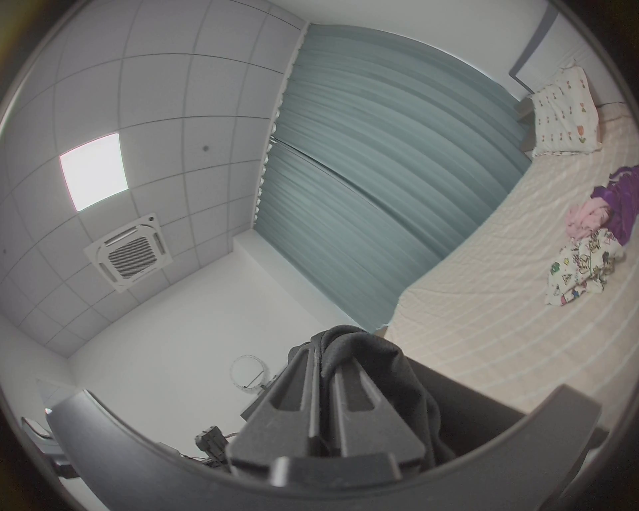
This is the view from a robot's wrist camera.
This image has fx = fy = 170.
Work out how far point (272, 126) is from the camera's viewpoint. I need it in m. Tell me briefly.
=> From the lens, point (272, 126) is about 1.969 m away.
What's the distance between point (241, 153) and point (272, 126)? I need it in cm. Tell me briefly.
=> Point (241, 153) and point (272, 126) sit about 56.1 cm from each other.
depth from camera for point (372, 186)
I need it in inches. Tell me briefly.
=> The estimated depth of point (372, 186) from the camera is 65.7 in.
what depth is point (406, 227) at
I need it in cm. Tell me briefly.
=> Point (406, 227) has a depth from the camera of 165.2 cm.
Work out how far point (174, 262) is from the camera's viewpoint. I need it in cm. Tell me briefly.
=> From where the picture was taken, point (174, 262) is about 217.0 cm away.
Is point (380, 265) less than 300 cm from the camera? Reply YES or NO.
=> YES
